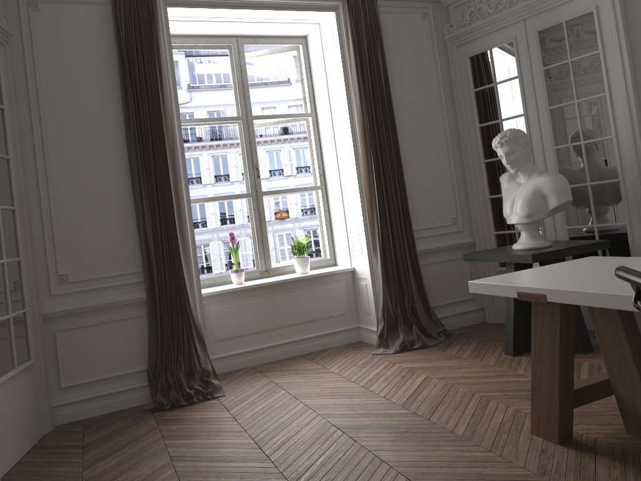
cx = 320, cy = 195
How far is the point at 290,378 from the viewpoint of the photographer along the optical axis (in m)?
4.22

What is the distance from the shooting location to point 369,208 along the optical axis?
482cm

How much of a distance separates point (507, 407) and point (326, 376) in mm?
1480

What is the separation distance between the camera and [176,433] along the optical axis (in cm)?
335

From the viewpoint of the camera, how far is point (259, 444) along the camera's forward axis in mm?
3022

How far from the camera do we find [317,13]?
504 cm

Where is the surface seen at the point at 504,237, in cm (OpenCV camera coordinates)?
(167, 38, 503)

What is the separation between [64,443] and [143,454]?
69cm

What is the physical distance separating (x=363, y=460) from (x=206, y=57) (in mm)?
6650

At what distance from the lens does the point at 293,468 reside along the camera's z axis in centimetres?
267

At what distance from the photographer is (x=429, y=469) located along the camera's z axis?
2481 millimetres

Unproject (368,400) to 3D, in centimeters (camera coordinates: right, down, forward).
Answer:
(30, 129, 350)

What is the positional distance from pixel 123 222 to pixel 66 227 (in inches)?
15.3

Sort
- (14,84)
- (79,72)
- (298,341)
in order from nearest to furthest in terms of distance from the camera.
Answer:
(14,84)
(79,72)
(298,341)

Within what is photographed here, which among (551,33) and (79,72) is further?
(551,33)

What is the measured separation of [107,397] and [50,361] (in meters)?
0.47

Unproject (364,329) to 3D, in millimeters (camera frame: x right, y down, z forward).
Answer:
(405, 1232, 5083)

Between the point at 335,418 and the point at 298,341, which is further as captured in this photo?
the point at 298,341

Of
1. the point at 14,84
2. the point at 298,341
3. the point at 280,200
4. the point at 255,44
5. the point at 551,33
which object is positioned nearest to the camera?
the point at 14,84

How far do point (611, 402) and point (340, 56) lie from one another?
3.39 m

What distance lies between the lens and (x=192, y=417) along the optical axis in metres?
3.62

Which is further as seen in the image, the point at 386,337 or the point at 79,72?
the point at 386,337

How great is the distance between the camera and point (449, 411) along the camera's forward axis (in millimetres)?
3131
